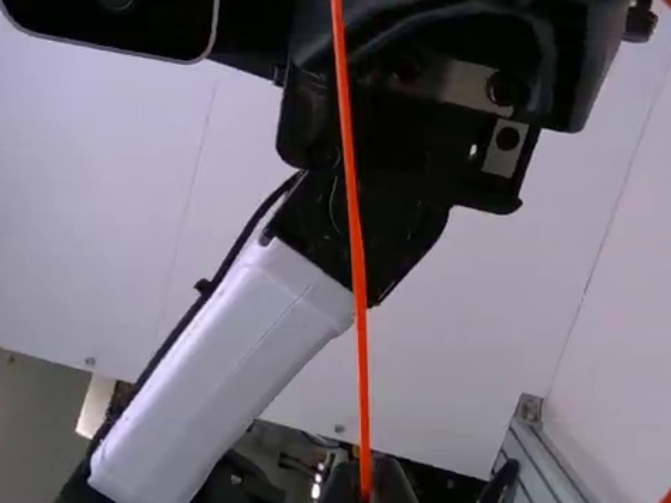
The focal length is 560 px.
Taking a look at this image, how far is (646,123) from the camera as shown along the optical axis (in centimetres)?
77.8

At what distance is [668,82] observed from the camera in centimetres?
75.4

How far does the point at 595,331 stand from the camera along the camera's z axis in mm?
741

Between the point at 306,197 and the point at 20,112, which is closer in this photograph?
the point at 306,197

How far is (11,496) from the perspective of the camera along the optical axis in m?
2.94

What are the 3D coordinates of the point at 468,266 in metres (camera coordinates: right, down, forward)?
(0.197, 0.023, 0.809)

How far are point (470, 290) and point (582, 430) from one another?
0.809 ft

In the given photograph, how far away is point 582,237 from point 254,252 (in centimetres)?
68.8

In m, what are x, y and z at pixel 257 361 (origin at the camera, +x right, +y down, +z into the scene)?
(-0.036, 0.051, 0.256)

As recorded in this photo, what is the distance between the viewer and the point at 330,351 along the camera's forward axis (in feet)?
2.72

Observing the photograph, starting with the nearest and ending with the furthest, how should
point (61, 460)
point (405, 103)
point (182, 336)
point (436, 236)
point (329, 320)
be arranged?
point (405, 103) < point (436, 236) < point (329, 320) < point (182, 336) < point (61, 460)

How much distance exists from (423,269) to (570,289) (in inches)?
8.81

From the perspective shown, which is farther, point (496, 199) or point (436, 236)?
point (436, 236)

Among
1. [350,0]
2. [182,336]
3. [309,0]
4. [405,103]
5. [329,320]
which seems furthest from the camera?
[182,336]

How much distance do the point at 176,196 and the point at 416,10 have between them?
0.77 metres

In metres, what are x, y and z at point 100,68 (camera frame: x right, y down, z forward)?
(-0.319, -0.249, 0.787)

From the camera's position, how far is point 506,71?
4.44 inches

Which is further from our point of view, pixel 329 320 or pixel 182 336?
pixel 182 336

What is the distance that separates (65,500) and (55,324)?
610 mm

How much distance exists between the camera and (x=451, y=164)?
145 millimetres

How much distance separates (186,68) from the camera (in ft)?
2.58

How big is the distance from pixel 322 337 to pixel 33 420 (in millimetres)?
3317

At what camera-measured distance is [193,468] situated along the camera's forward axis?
28.3 cm
